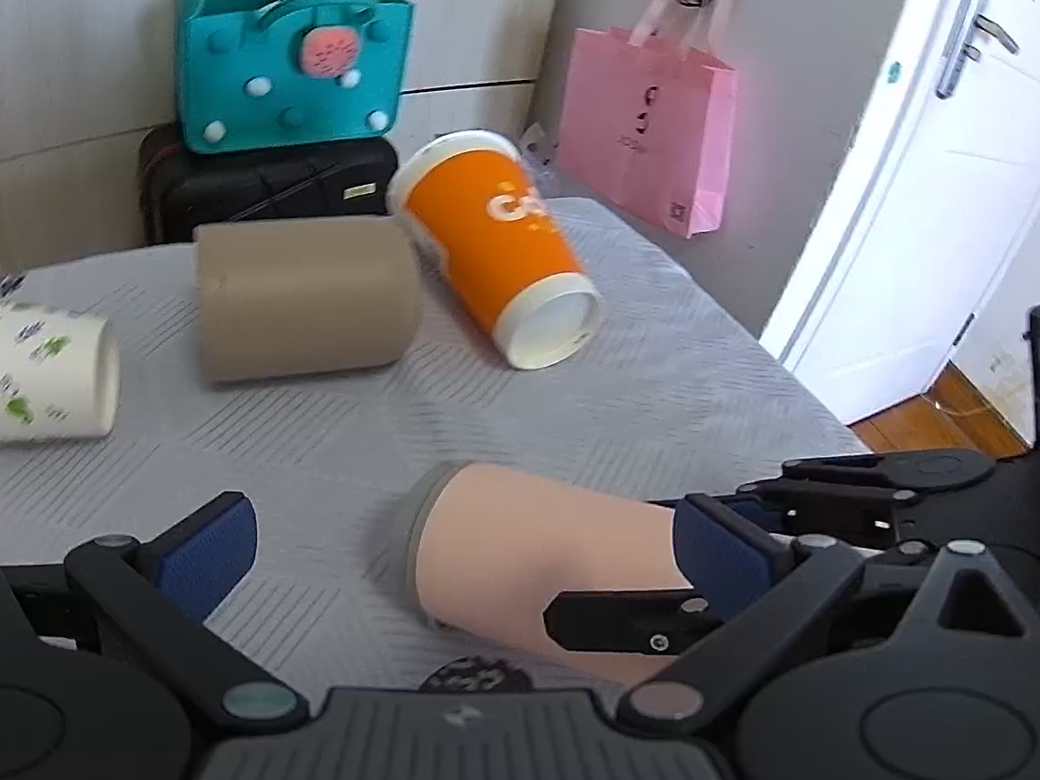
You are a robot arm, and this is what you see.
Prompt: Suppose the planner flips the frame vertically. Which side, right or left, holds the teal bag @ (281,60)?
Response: left

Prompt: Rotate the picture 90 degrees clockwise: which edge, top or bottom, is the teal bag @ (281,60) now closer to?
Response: top

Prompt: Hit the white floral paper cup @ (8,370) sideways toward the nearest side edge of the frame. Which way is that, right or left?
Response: left

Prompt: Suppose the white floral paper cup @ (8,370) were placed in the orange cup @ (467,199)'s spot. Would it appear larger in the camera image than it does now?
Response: no

